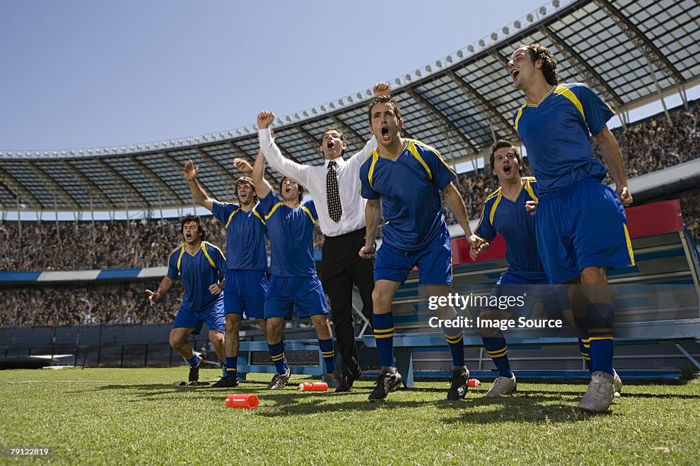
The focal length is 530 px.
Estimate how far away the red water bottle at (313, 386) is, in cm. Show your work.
Edges: (297, 386), (328, 386)
Actual size ≈ 34.2 cm
Size in pixels = 328 − 297 = 31 px
Depth = focal length × actual size / size in pixels = 530 × 34.2 / 31 = 584.7 cm
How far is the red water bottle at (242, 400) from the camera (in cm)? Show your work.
Edges: (224, 401), (259, 401)
Actual size ≈ 24.6 cm
Size in pixels = 259 − 224 = 35 px
Depth = focal length × actual size / size in pixels = 530 × 24.6 / 35 = 372.5 cm
